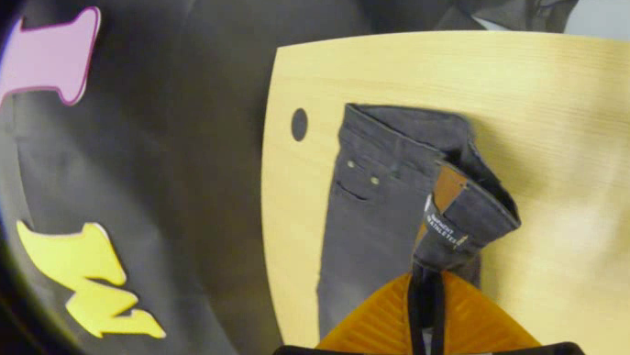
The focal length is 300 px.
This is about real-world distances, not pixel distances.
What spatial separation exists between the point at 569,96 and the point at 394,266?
10.88 inches

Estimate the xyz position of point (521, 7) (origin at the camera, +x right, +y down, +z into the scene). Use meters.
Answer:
(0.560, -0.582, 0.571)

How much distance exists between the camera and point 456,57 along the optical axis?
0.238 m

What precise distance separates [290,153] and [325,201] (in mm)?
124

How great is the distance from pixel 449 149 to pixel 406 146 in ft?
0.165

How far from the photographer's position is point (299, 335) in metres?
0.698

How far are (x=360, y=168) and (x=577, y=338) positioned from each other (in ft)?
1.087

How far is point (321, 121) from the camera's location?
0.434 metres

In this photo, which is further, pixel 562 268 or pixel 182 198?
pixel 182 198

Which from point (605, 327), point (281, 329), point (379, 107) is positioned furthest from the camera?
point (281, 329)

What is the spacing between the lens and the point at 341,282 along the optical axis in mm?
424

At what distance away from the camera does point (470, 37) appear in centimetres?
22.0

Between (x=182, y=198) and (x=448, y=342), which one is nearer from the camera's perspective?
(x=448, y=342)

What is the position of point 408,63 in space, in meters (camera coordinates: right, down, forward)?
(0.095, -0.141, 0.287)

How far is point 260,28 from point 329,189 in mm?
361

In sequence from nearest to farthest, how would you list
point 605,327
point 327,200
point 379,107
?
point 605,327
point 379,107
point 327,200

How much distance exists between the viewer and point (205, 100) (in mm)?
502

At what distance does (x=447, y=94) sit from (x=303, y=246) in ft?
1.316

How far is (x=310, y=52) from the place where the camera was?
442 mm

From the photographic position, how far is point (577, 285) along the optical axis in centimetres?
16.8

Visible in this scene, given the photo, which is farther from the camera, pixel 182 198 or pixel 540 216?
pixel 182 198

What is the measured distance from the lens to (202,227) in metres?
0.566

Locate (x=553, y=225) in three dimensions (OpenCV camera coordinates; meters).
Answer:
(0.193, 0.053, 0.184)
